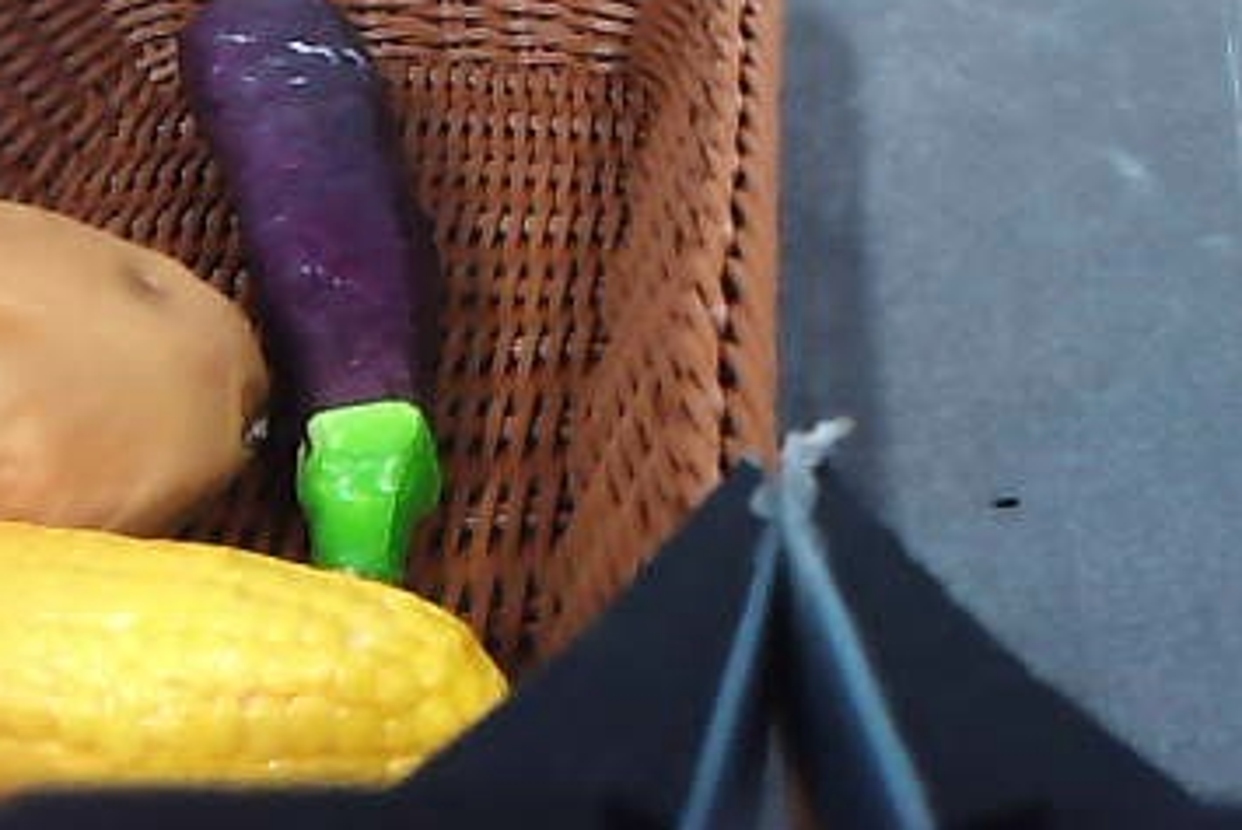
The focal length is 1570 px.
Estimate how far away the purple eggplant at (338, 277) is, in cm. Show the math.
Real span ~ 3.0 cm
Opposite edges: (261, 298), (426, 254)
Apparent span = sqrt((426 - 261)**2 + (298 - 254)**2) = 171 px
Depth = focal length * real span / apparent span = 1570 * 3.0 / 171 = 27.5 cm
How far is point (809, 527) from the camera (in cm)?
11.2
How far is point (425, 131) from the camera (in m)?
0.382
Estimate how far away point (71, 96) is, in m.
0.373
